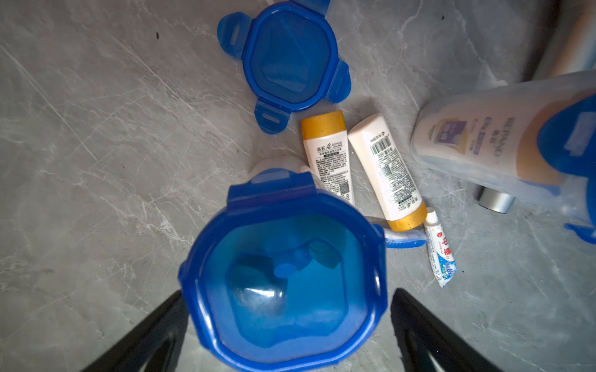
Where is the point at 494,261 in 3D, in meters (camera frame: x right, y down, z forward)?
(0.265, 0.096, 0.271)

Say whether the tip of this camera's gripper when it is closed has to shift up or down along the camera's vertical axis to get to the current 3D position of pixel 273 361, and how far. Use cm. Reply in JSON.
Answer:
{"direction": "down", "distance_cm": 2.0}

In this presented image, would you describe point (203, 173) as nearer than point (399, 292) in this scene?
No

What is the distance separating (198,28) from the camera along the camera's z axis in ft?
0.608

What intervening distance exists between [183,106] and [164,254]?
15.6cm

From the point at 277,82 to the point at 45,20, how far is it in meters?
0.202

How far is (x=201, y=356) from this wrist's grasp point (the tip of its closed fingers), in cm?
27.3

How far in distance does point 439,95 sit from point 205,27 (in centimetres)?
23.5

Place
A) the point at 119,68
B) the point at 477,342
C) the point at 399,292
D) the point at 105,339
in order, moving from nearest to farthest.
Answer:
the point at 399,292 < the point at 119,68 < the point at 105,339 < the point at 477,342

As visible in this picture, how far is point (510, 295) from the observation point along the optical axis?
286 mm

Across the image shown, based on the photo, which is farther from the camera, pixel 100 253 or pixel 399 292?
pixel 100 253

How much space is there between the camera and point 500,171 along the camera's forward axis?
5.35 inches

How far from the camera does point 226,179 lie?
22.0 centimetres

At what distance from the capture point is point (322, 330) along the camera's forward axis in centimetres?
8.7

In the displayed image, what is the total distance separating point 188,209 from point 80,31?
17.2 centimetres

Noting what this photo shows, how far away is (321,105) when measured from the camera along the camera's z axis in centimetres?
20.8

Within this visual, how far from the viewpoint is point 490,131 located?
140 mm

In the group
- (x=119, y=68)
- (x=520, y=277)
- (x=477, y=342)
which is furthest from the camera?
(x=477, y=342)

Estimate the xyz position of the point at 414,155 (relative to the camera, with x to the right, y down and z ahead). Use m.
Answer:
(0.133, -0.028, 0.224)

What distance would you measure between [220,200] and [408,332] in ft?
0.628

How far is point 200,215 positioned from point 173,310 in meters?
0.159

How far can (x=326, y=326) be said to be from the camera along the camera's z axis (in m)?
0.086

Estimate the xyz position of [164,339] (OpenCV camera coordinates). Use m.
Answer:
(-0.045, 0.053, 0.075)

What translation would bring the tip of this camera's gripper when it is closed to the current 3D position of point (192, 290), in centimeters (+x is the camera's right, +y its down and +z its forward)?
(-3.7, -1.3, -1.8)

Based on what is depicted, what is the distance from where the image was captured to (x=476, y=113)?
0.504 feet

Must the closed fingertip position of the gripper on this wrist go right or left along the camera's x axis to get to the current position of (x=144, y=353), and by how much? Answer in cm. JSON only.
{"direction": "left", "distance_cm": 4.5}

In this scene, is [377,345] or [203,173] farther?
[377,345]
